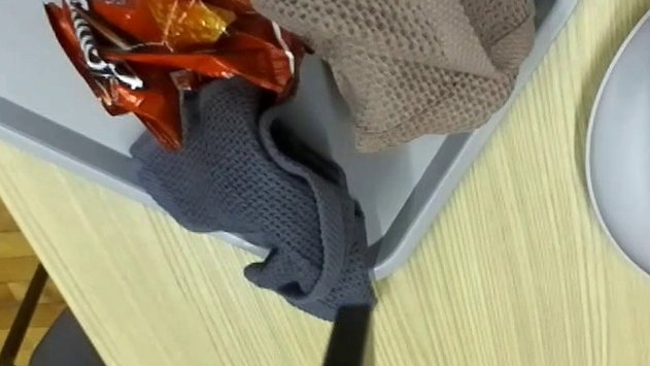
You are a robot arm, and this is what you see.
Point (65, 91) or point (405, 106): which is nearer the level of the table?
point (65, 91)
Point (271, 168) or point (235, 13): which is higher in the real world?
point (271, 168)
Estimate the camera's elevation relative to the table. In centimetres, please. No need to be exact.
44 cm
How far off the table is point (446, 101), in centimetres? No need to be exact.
8 cm
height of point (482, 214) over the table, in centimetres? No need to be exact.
0 cm
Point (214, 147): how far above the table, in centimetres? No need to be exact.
7 cm
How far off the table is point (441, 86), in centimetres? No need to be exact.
8 cm
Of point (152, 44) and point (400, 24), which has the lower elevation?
point (152, 44)
